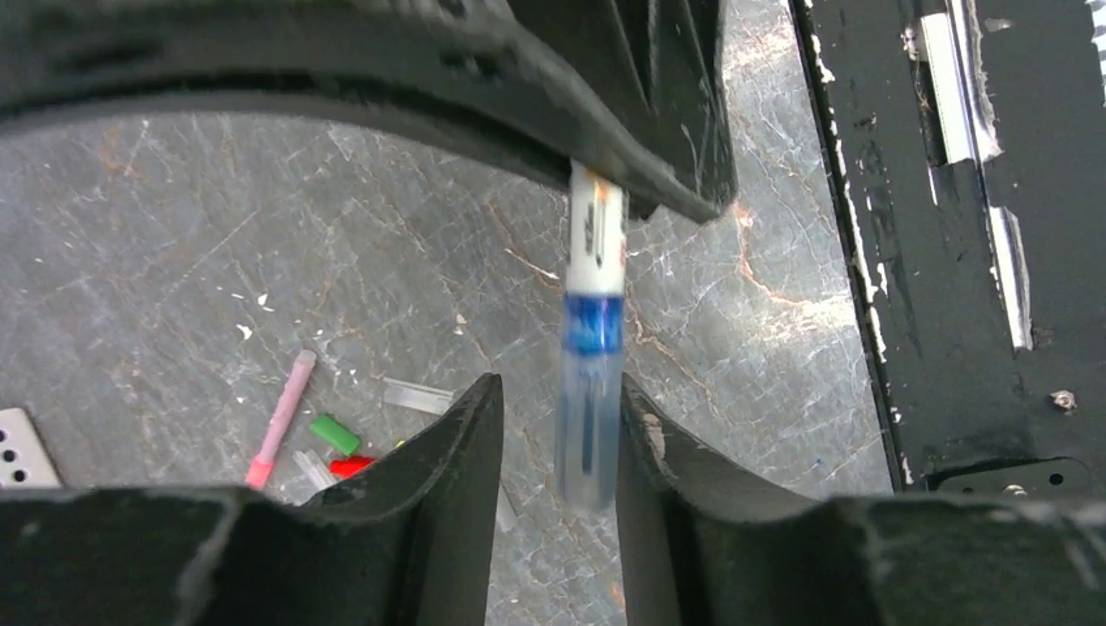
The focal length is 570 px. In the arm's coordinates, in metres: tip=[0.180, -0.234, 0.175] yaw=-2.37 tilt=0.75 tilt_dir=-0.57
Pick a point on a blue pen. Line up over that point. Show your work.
Blue pen: pixel (588, 401)
Spot straight below the gripper: (620, 300)
Offset right in the image ≈ 0.015 m (measured parallel to the ground, though from here the point appears left of the landing spot)
Offset up in the image ≈ 0.009 m (measured parallel to the ground, though from here the point appears below the landing spot)
Image right, in the arm's axes = (cos(yaw), sin(yaw)) = (cos(-2.37), sin(-2.37)) = (-0.717, -0.697)
Image up, in the arm's axes = (-sin(yaw), cos(yaw)) = (0.697, -0.717)
Move = offset right × image right + offset up × image up = 0.015 × (-0.717, -0.697) + 0.009 × (0.697, -0.717) = (-0.004, -0.017) m
Goal = tip + move = (0.180, -0.234) + (-0.004, -0.017) = (0.176, -0.251) m
Length of the move = √((-0.004)² + (-0.017)²) = 0.017 m
Lined up already (within 0.02 m)? 0.017 < 0.02, so yes
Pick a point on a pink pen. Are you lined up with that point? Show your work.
Pink pen: pixel (305, 361)
Spot straight below the gripper: (620, 300)
Offset right in the image ≈ -0.190 m
Offset up in the image ≈ -0.040 m
Image right, in the arm's axes = (cos(yaw), sin(yaw)) = (cos(-2.37), sin(-2.37)) = (-0.717, -0.697)
Image up, in the arm's axes = (-sin(yaw), cos(yaw)) = (0.697, -0.717)
Move = offset right × image right + offset up × image up = -0.190 × (-0.717, -0.697) + (-0.040) × (0.697, -0.717) = (0.108, 0.161) m
Goal = tip + move = (0.180, -0.234) + (0.108, 0.161) = (0.288, -0.073) m
Length of the move = √(0.108² + 0.161²) = 0.194 m
Lined up (within 0.02 m)? 0.194 ≥ 0.02, so no
